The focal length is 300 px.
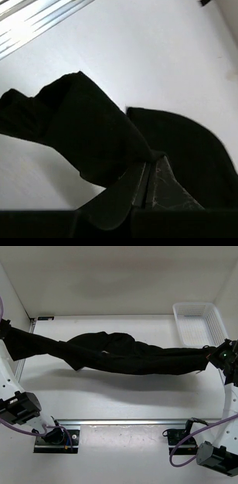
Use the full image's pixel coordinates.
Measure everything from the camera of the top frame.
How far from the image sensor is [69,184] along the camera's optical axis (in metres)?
0.489

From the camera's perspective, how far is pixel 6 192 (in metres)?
0.453

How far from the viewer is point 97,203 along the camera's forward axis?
8.6cm

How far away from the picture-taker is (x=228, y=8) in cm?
59.5

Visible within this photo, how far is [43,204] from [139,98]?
23.3 centimetres

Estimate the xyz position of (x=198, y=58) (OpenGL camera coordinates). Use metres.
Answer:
(0.159, 0.122, -0.591)

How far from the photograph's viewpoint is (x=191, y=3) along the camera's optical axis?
1.913ft

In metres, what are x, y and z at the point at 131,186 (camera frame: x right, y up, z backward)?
(0.005, -0.022, -0.099)

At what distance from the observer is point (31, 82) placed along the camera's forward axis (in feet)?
1.525

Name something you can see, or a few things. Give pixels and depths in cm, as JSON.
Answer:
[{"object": "fabric", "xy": [84, 132], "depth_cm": 17.8}]

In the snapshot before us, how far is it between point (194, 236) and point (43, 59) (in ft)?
1.534

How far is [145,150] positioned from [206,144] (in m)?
0.474

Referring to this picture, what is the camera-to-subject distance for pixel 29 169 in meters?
0.464

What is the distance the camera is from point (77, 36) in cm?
49.2

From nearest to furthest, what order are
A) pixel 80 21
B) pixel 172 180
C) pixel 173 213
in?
pixel 173 213
pixel 172 180
pixel 80 21

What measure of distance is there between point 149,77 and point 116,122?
0.392m

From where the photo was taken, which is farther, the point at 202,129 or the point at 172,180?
the point at 202,129

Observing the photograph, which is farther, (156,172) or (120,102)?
(120,102)
